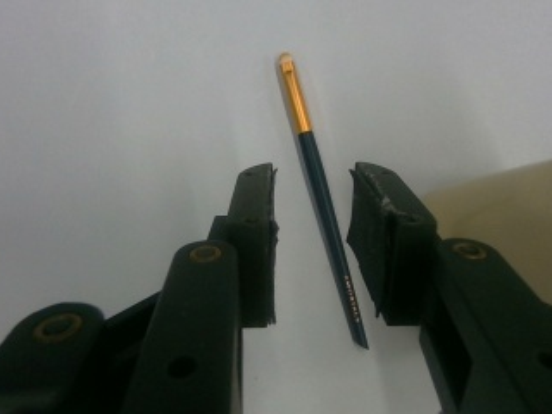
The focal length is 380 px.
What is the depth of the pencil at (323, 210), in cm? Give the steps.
Real size ≈ 14.9 cm
Edge pixels: (281, 54), (361, 345)
Size in pixels = √((361 - 281)² + (345 - 54)²) = 302 px
Distance from the camera = focal length · real size / size in pixels = 380 · 14.9 / 302 = 18.7 cm
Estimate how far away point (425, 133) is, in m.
0.206
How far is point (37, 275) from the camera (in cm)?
15.4
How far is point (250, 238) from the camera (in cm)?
7.5
